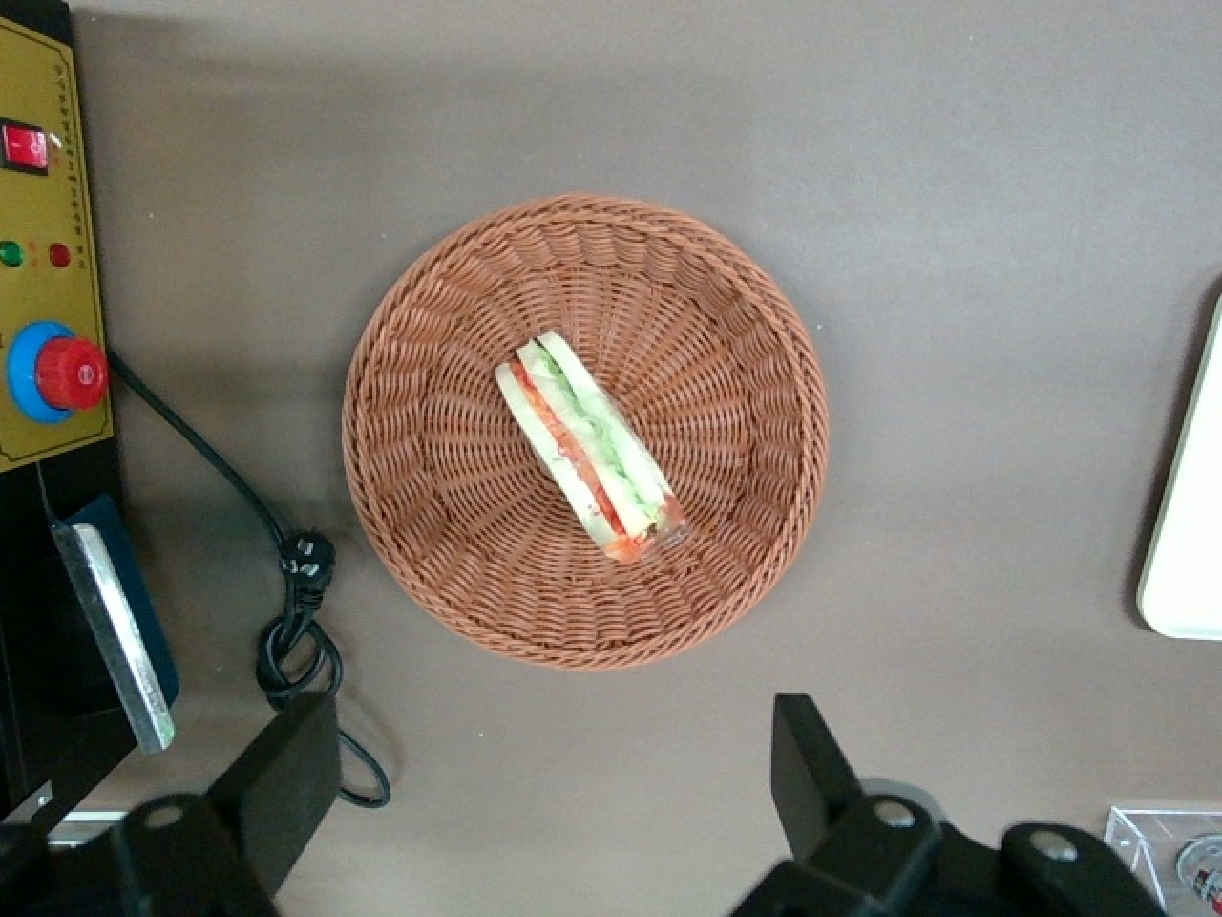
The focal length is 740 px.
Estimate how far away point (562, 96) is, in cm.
44.5
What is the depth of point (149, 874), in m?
0.091
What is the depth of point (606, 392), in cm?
47.9
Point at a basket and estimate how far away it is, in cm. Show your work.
Location: (676, 323)
Edge pixels: (344, 431), (825, 431)
Apparent size = 825 - 344 = 481 px
Real size ≈ 29.2 cm
Distance = focal length * real size / apparent size = 740 * 29.2 / 481 = 44.9 cm
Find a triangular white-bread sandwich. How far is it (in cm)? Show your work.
Location: (604, 469)
Edge pixels: (521, 346), (652, 543)
Apparent size = sqrt((652 - 521)^2 + (543 - 346)^2) = 237 px
Real size ≈ 14.7 cm
Distance = focal length * real size / apparent size = 740 * 14.7 / 237 = 45.9 cm
